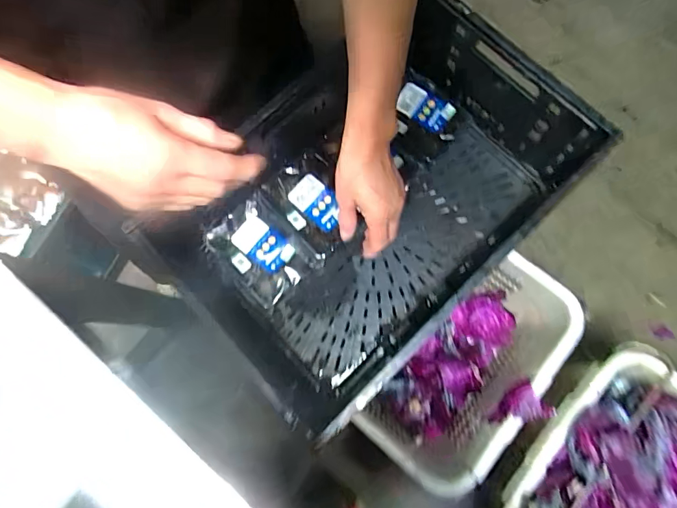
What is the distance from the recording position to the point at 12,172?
925mm

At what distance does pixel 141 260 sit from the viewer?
952 millimetres

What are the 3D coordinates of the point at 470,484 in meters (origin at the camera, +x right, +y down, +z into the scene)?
(0.222, 0.384, 0.731)

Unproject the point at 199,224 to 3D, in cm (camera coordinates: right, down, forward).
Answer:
(-23.7, -5.1, 76.2)

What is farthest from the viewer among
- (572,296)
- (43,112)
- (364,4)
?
(572,296)

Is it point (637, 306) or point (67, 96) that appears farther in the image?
point (637, 306)

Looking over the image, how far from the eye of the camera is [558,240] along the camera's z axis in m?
1.112

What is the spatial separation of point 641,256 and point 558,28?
64.1 centimetres

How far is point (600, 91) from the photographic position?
1.017m

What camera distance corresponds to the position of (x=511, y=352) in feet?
3.131

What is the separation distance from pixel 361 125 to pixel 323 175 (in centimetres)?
36.1

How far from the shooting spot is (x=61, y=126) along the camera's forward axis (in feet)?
0.974

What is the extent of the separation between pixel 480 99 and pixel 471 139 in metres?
0.081

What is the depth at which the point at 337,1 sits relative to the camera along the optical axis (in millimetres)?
1251

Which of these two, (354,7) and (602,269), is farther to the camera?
(602,269)

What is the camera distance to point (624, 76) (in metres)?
0.975

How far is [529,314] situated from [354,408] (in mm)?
510

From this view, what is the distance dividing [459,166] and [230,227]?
43.7 centimetres

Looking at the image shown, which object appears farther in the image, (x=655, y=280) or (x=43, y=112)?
(x=655, y=280)

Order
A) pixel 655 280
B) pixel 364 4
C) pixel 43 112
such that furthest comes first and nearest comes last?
pixel 655 280 > pixel 364 4 > pixel 43 112

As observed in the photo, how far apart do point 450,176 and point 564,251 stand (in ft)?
1.555

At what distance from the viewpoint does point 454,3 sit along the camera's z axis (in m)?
0.650

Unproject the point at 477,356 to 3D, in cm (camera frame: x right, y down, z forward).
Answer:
(31.3, 22.9, 97.7)
